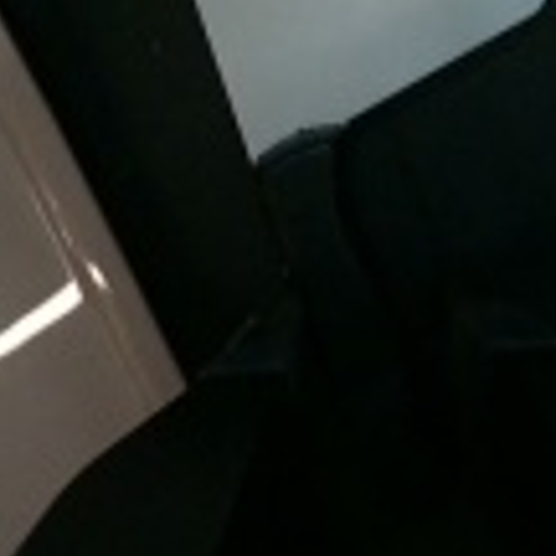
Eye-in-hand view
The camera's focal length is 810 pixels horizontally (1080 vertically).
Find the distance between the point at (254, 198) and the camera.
150 mm

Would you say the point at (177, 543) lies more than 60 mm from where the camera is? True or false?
true

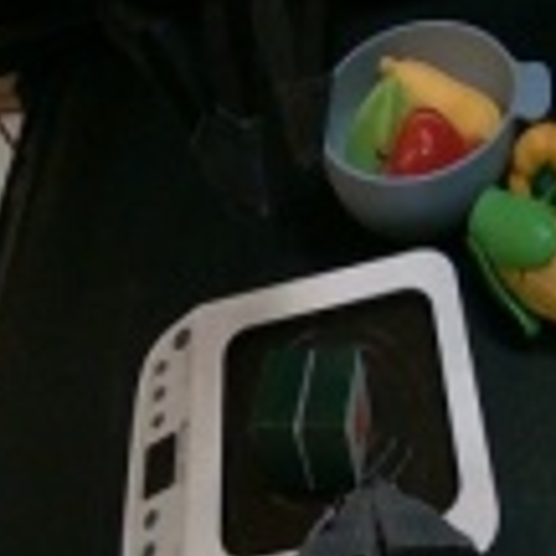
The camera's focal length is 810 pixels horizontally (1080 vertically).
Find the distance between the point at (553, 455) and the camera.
407 mm

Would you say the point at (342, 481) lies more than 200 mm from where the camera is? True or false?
true

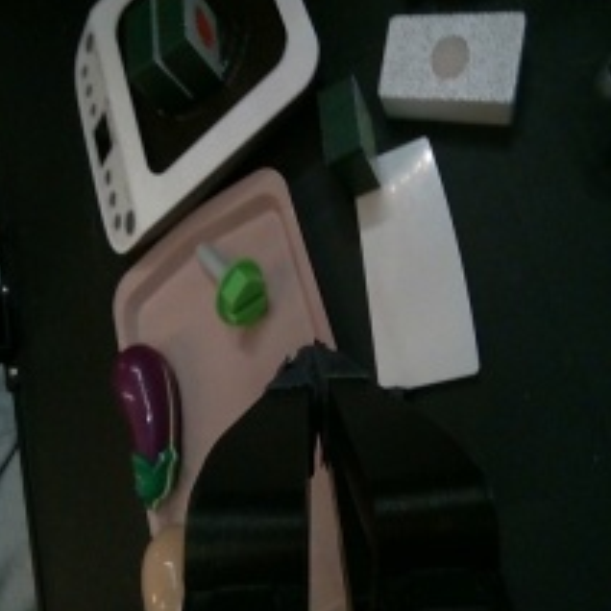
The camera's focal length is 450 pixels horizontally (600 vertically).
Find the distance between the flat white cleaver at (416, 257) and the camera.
257 mm

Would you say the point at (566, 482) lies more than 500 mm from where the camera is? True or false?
false

